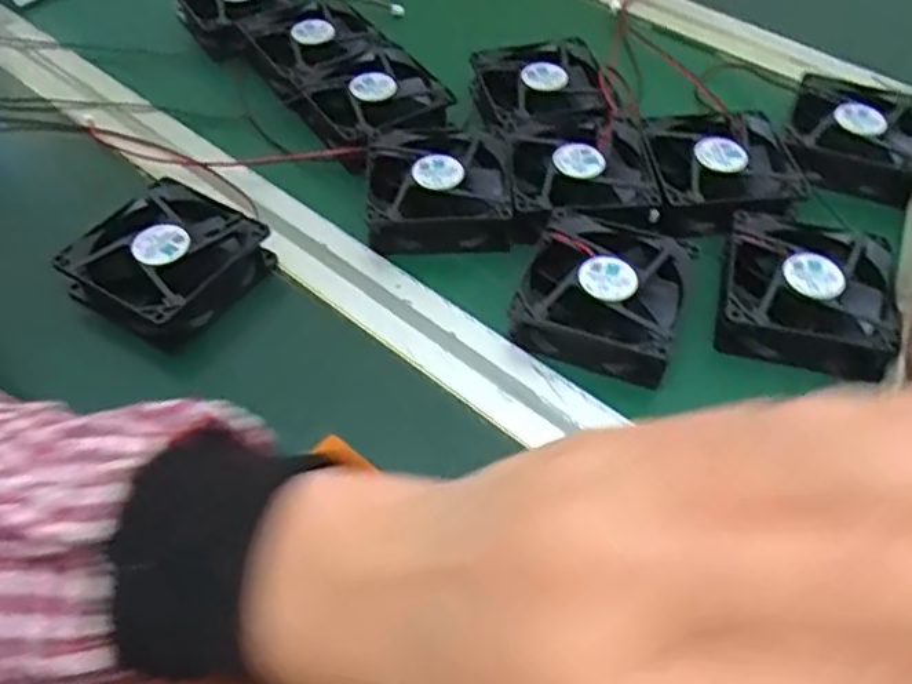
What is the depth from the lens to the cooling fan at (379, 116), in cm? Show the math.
Opposite edges: (298, 113), (440, 81)
Physical span across the line of sight ~ 9.3 cm
Apparent span = sqrt((440 - 298)**2 + (113 - 81)**2) = 146 px
Focal length ~ 790 px
Depth = focal length * physical span / apparent span = 790 * 9.3 / 146 = 50.3 cm
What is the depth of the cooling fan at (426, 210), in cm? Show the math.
Opposite edges: (367, 191), (511, 191)
Physical span across the line of sight ~ 8.3 cm
Apparent span = 511 - 367 = 144 px
Depth = focal length * physical span / apparent span = 790 * 8.3 / 144 = 45.5 cm
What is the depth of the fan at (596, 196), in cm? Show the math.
Opposite edges: (510, 186), (651, 166)
Physical span across the line of sight ~ 8.2 cm
Apparent span = sqrt((651 - 510)**2 + (186 - 166)**2) = 142 px
Depth = focal length * physical span / apparent span = 790 * 8.2 / 142 = 45.6 cm
